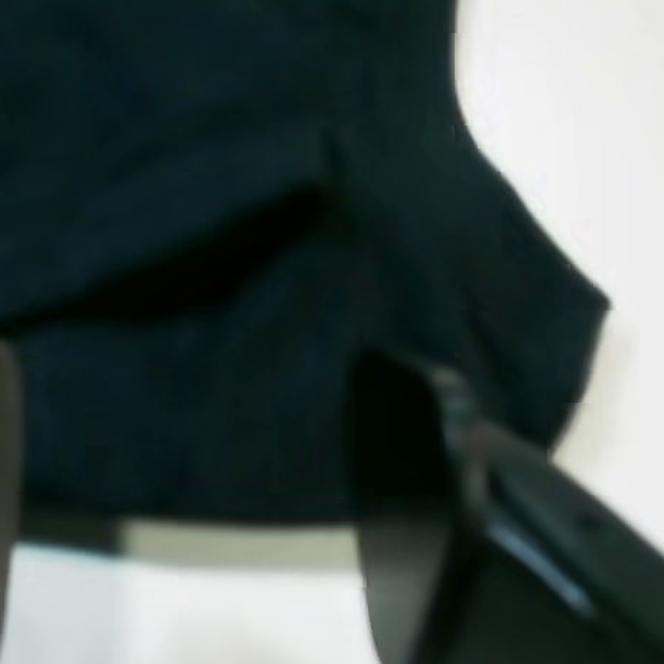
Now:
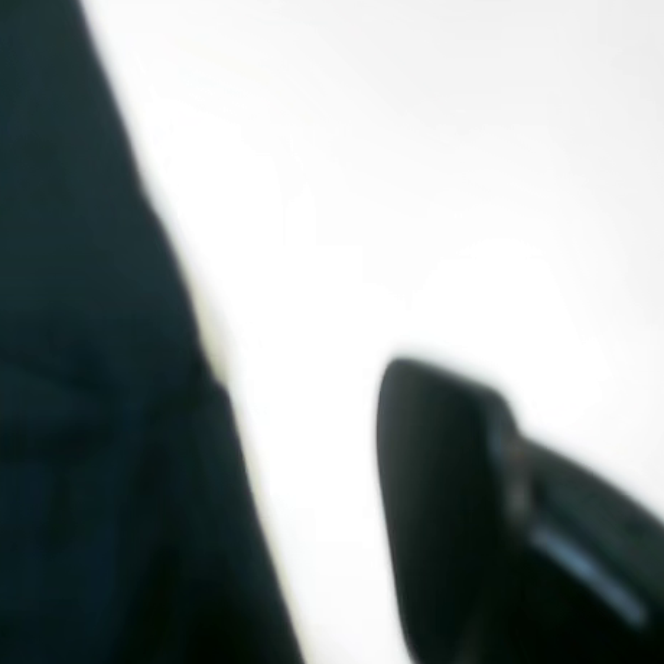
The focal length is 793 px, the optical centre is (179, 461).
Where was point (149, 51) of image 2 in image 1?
out of view
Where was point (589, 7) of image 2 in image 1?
out of view
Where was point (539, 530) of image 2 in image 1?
on the gripper
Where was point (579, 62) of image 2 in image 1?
out of view
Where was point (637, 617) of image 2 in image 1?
on the gripper
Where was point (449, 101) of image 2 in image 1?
out of view
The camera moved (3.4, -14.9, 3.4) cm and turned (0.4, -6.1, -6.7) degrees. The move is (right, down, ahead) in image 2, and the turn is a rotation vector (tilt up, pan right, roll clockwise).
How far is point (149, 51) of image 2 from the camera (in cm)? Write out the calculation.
Match in image 1: out of view, so can't triangulate
Depth ≈ 19.1 cm
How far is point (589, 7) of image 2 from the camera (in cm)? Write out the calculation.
Match in image 1: out of view, so can't triangulate
Depth ≈ 18.9 cm
